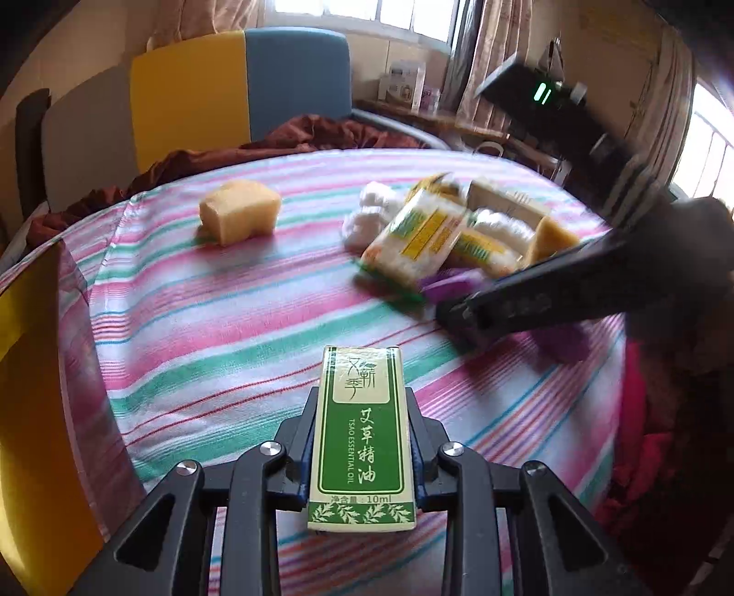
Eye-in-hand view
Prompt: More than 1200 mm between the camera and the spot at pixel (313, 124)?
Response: No.

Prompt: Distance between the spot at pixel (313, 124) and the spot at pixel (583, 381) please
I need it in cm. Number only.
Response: 65.5

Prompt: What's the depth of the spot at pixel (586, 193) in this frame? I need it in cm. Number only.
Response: 166.8

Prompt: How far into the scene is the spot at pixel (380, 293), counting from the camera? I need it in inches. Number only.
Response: 7.7

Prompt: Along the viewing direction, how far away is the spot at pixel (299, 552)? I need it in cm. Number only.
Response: 8.5

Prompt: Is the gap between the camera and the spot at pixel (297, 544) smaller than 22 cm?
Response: Yes.

